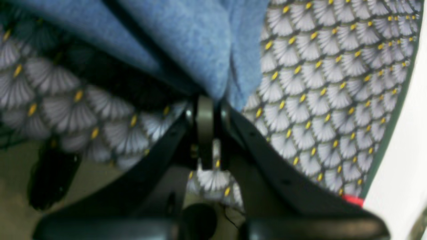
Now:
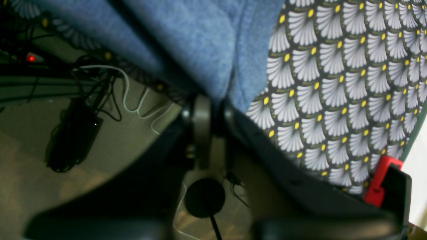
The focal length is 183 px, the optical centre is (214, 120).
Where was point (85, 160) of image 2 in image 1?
[68, 196]
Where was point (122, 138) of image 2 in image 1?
[107, 170]
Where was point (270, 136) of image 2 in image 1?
[226, 194]
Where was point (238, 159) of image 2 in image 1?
on the gripper
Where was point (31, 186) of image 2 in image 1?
[10, 228]
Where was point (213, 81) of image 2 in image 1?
moved
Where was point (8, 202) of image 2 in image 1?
out of view
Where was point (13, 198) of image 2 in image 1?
out of view
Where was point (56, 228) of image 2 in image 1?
on the gripper
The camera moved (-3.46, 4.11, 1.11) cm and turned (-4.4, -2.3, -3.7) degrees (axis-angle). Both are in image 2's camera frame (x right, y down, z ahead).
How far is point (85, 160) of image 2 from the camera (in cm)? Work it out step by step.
Same point in image 1: (68, 196)
Lens distortion: small
Without the rotation = (68, 196) rotated by (4.4, 2.3, 3.7) degrees = (79, 169)
Disparity in y = 169 − 160 = 9 px, too small to triangulate
Depth ≈ 74.2 cm
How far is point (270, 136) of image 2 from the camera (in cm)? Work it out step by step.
Same point in image 1: (226, 194)
Lens distortion: small
Without the rotation = (226, 194) rotated by (4.4, 2.3, 3.7) degrees = (229, 179)
Disparity in y = 179 − 136 = 43 px
Pixels from centre = 179 − 120 = 59 px
Depth = (focal length × move down − pixels from centre × move ahead) / disparity = (183 × 4.11 − 59 × 1.11) / 43 = (752.13 − 65.49) / 43 = 686.64 / 43 = 16.0 cm
